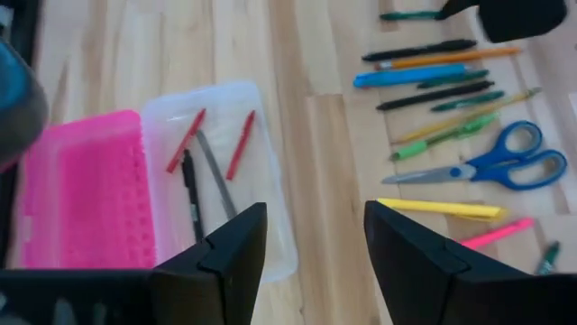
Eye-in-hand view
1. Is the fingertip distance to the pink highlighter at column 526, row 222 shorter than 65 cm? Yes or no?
Yes.
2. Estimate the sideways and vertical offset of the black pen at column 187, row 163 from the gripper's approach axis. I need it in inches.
left 5.1, down 2.3
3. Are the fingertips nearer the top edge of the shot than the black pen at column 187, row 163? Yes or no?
No.
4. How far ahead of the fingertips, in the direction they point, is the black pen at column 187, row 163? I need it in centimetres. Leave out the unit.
21.9
